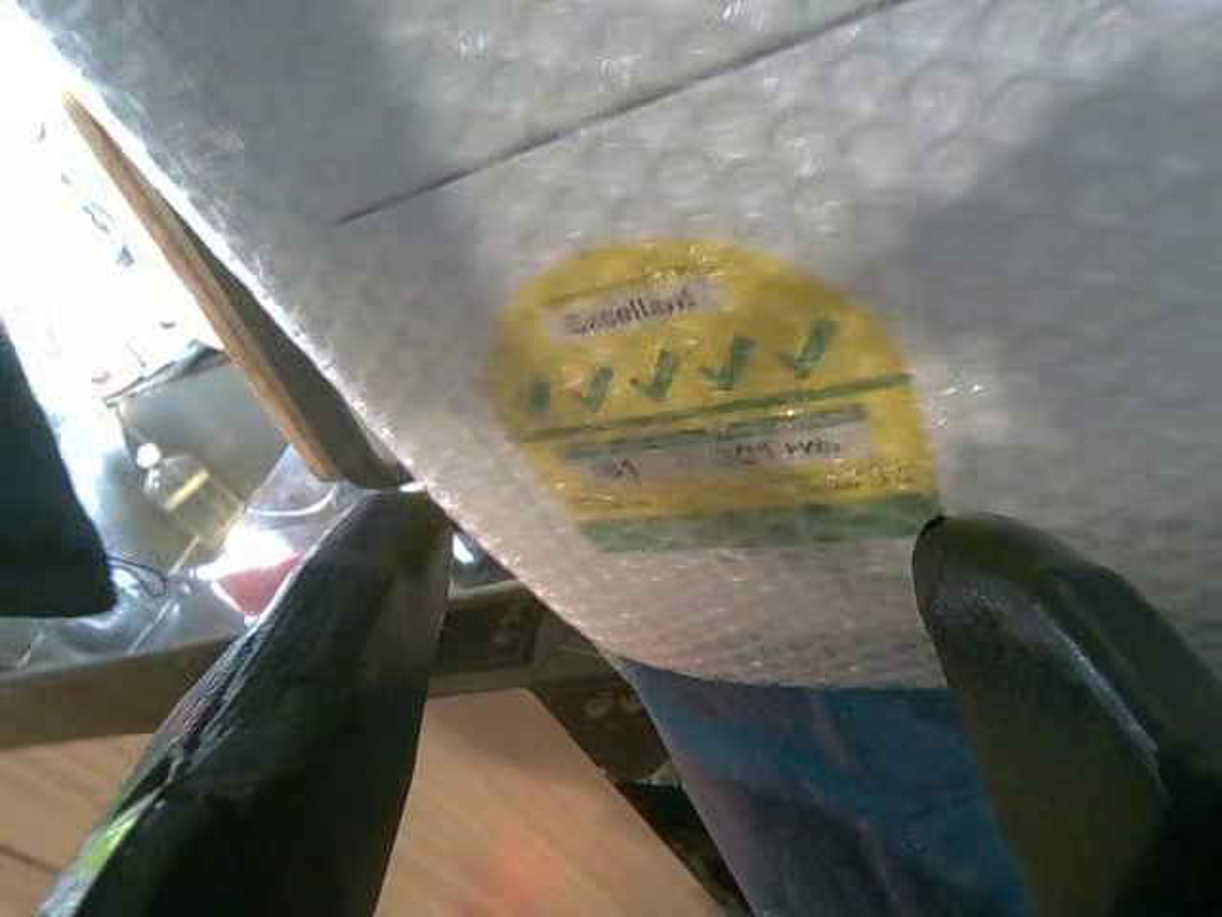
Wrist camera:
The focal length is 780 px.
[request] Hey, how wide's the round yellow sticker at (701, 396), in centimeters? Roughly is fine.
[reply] 8
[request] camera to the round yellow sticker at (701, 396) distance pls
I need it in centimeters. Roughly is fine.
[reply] 14
